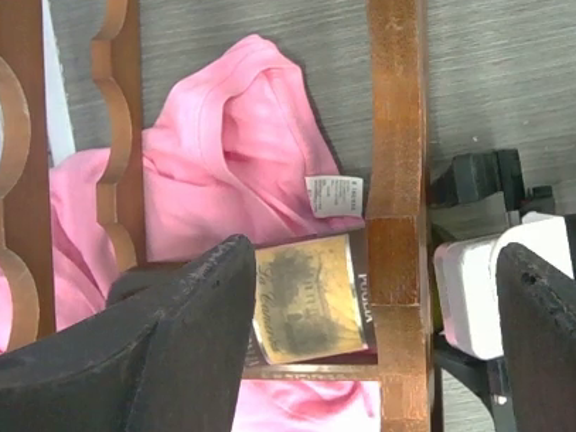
[request] Of the two, pixel [51, 63] and pixel [231, 364], which one is farther back?
[reply] Pixel [51, 63]
[request] Taking depth into account, what's the distance between pixel [150, 123] and pixel [385, 174], in m?
[reply] 0.319 m
[request] Looking at this photo, what's the depth of pixel [385, 174], in m?
[reply] 0.181 m
